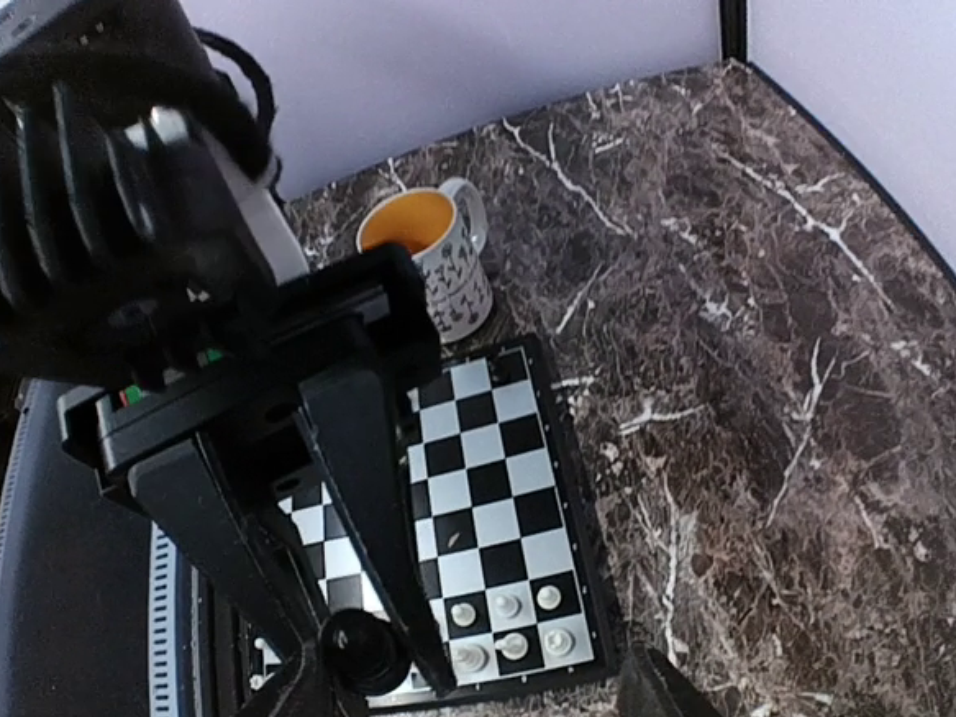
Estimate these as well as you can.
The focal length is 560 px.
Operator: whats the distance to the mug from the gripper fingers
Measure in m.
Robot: about 0.367 metres
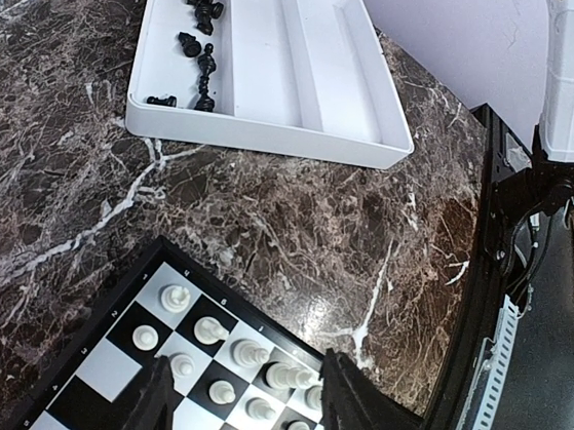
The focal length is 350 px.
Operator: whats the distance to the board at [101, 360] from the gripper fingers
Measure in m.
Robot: about 0.140 metres
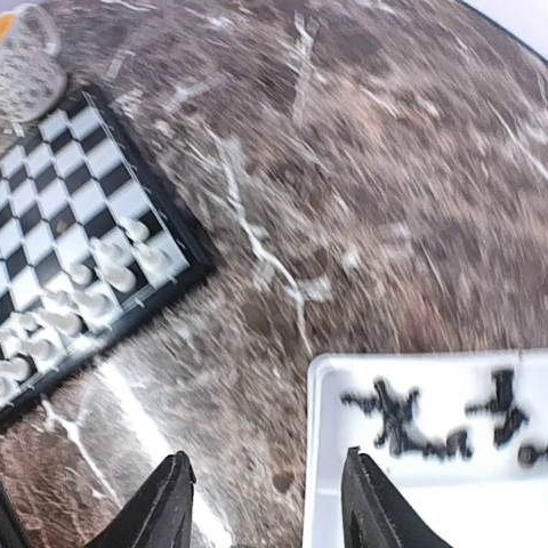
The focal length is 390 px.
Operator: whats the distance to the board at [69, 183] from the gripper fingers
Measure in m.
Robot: about 0.335 metres
